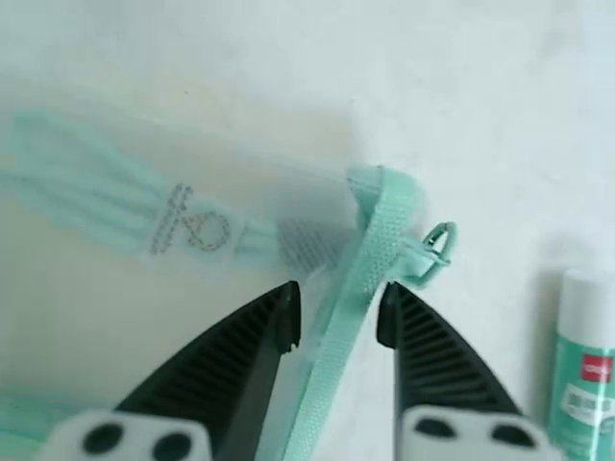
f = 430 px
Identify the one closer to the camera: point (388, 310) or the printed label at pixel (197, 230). point (388, 310)
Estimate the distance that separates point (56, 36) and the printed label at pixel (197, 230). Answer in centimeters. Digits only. 7.7
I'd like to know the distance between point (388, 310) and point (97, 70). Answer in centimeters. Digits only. 12.1
